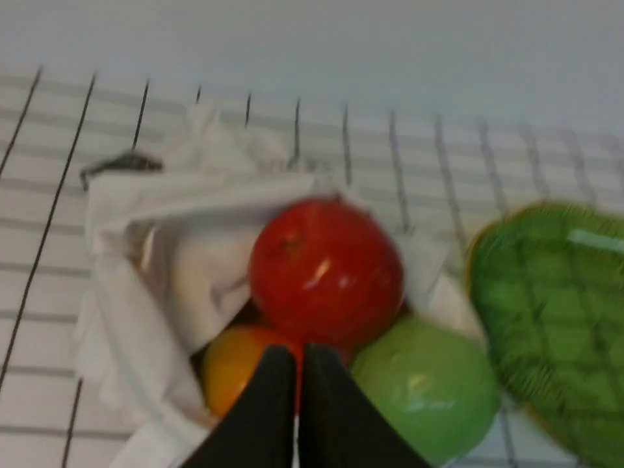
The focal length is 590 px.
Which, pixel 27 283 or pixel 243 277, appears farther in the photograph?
pixel 27 283

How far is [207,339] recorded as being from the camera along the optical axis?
0.965ft

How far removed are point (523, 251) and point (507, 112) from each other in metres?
0.177

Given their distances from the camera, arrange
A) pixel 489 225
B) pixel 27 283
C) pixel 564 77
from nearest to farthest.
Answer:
pixel 27 283
pixel 489 225
pixel 564 77

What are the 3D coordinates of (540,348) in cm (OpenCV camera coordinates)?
(17.2, 8.7, 45.1)

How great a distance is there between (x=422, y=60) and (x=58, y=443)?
443mm

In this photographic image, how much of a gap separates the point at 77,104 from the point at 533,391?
43.0 centimetres

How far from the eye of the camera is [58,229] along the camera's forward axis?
0.420 metres

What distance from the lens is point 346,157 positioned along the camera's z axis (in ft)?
1.739

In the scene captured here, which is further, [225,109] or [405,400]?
[225,109]

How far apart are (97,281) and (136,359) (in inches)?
1.52

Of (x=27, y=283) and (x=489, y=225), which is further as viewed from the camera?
(x=489, y=225)

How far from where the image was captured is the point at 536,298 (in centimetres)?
47.8

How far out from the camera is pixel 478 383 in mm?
282

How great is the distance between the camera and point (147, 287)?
0.258 metres

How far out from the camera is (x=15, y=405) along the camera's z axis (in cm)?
34.5

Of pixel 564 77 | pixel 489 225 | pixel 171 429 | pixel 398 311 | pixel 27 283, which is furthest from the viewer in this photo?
pixel 564 77

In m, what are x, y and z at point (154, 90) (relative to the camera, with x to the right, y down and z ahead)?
(-0.143, -0.131, 0.530)

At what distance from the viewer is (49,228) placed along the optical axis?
0.419m

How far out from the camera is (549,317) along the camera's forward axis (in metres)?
0.470

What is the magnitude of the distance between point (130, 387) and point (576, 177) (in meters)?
0.481

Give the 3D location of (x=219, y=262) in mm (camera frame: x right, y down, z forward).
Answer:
(-48, 15, 304)

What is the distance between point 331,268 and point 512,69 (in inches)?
15.64
